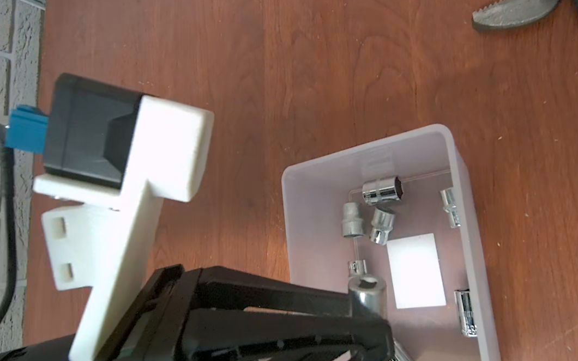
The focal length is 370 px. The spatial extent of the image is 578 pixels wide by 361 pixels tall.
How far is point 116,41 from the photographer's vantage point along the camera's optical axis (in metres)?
0.549

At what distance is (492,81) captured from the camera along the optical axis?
229 millimetres

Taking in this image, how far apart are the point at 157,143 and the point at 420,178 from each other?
0.183 meters

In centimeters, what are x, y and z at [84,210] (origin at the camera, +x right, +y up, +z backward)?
(-6.8, -1.0, -13.2)

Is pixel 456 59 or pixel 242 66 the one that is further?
pixel 242 66

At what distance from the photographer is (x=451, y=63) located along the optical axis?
24.8 cm

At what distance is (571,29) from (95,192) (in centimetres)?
26.0

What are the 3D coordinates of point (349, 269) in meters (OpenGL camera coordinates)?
(0.047, -0.063, -0.274)

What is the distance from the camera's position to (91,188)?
0.131 meters

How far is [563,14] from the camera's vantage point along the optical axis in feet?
0.681

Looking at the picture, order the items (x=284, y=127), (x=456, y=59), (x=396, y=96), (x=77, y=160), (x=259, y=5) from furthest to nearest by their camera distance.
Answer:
(x=259, y=5)
(x=284, y=127)
(x=396, y=96)
(x=456, y=59)
(x=77, y=160)

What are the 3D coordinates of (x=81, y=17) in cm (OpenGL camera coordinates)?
(-31.7, 23.7, -61.8)

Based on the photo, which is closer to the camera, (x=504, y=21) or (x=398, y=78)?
(x=504, y=21)

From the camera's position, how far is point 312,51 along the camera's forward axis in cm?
32.6

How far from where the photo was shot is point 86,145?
13.0 centimetres

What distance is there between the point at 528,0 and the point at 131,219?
0.799 ft

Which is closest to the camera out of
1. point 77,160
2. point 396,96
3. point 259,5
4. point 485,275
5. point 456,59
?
point 77,160

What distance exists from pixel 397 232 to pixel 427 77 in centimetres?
10.8

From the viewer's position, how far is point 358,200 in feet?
0.918

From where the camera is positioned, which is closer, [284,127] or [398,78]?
[398,78]

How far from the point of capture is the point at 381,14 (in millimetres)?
287

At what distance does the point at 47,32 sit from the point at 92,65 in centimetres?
18.4

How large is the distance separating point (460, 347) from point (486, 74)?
0.551 ft
